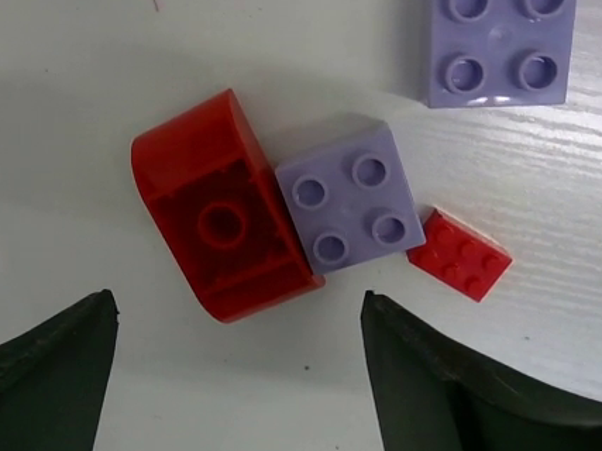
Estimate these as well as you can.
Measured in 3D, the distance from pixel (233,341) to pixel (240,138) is 2.9 in.
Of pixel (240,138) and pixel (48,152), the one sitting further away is pixel (48,152).
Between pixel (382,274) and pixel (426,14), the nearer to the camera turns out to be pixel (426,14).
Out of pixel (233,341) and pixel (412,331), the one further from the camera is pixel (233,341).
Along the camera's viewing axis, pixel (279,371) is 7.2 in out.
